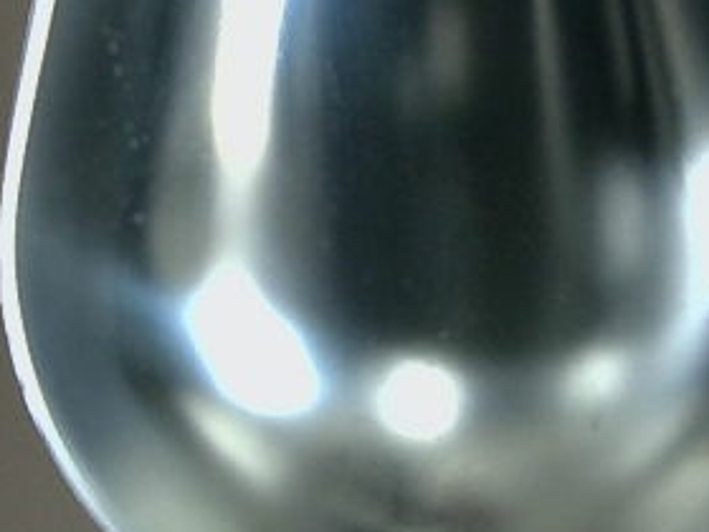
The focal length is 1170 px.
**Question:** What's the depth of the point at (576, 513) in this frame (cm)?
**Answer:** 13.9 cm

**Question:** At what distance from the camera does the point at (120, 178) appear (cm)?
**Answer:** 14.3 cm

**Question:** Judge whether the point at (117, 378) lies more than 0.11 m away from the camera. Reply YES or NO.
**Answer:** YES

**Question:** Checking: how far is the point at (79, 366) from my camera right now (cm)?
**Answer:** 13.5 cm

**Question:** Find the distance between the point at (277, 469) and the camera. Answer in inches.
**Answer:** 5.4 in

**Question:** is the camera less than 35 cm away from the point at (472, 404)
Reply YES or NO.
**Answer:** YES

